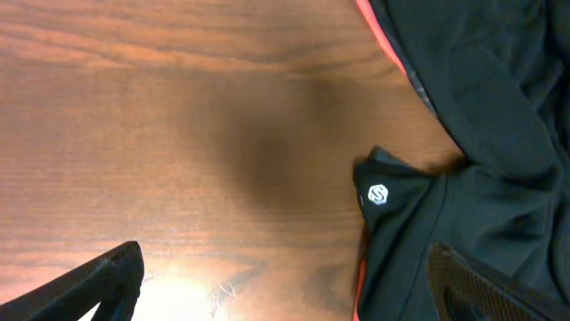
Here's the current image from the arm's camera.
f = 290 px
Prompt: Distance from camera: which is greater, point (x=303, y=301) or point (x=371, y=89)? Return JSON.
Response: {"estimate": "point (x=371, y=89)"}

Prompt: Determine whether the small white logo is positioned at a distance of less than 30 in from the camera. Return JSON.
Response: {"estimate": true}

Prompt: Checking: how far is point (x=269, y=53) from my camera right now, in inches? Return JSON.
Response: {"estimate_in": 11.5}

